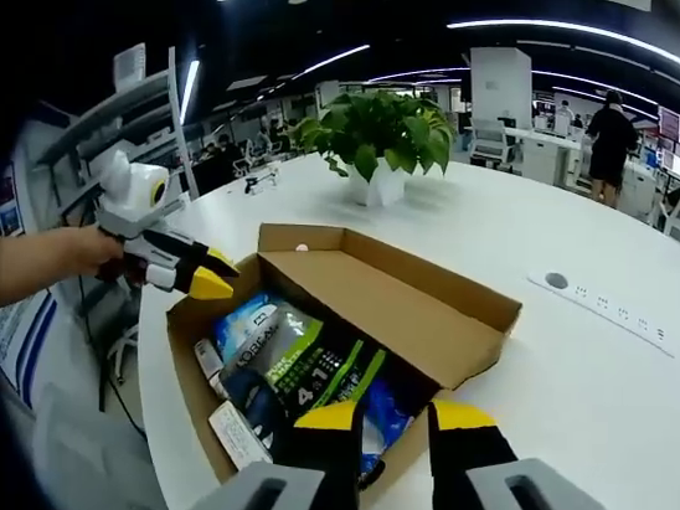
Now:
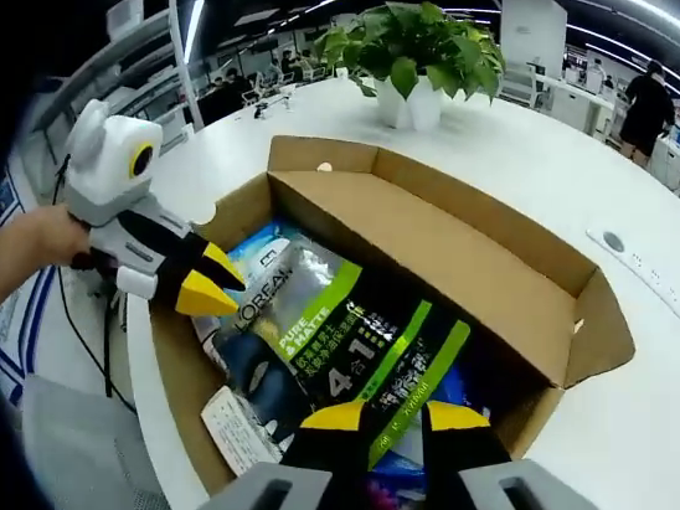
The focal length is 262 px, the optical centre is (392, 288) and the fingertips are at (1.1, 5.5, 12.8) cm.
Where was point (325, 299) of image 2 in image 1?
[299, 344]
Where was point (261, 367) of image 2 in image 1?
[254, 390]
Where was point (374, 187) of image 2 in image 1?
[339, 263]
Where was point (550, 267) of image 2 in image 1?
[479, 311]
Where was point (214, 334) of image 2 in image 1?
[219, 372]
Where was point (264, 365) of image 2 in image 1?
[256, 388]
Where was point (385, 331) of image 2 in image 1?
[335, 361]
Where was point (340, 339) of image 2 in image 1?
[307, 368]
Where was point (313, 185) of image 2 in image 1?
[292, 265]
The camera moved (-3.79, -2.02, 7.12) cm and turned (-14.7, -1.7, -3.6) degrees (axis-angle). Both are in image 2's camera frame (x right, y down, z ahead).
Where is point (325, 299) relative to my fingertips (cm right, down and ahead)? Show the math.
In image 1: (299, 344)
Lens distortion: too large to triangulate
Estimated depth ≈ 16.3 cm
Right of the camera = (x − centre x) × depth / focal length = (325 − 392) × 16.3 / 262 = -4.2 cm
Down from the camera = (y − centre y) × depth / focal length = (299 − 288) × 16.3 / 262 = 0.7 cm
From the fingertips = (right, down, depth) − fingertips = (-4.2, 0.7, 16.3) − (1.1, 5.5, 12.8) = (-5.3, -4.8, 3.5) cm
Between the fingers? no
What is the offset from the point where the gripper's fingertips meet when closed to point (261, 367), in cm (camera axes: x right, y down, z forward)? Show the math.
In image 1: (254, 390)
Lens distortion: too large to triangulate
Estimated depth ≈ 14.8 cm
Right of the camera ≈ -8.5 cm
Down from the camera ≈ 5.1 cm
From the fingertips = (right, down, depth) − fingertips = (-8.5, 5.1, 14.8) − (1.1, 5.5, 12.8) = (-9.6, -0.4, 2.0) cm
Between the fingers? no
